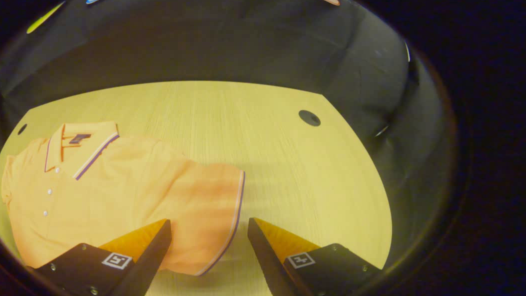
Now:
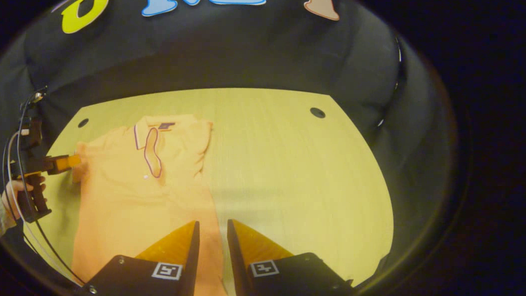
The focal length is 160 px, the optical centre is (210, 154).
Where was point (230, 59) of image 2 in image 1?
[182, 39]
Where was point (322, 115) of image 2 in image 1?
[316, 122]
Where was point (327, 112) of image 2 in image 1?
[322, 117]
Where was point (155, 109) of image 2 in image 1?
[80, 112]
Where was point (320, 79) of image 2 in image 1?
[312, 71]
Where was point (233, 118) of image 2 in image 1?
[168, 126]
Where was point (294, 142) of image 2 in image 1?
[271, 173]
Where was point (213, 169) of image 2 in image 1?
[111, 226]
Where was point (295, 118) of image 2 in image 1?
[274, 127]
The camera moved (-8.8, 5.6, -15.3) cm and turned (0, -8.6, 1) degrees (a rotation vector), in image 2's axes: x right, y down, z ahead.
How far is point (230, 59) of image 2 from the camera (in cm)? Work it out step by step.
In image 1: (182, 39)
Lens distortion: too large to triangulate
Estimated depth ≈ 41.4 cm
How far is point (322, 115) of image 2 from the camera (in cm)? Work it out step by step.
In image 1: (316, 122)
Lens distortion: too large to triangulate
Estimated depth ≈ 38.8 cm
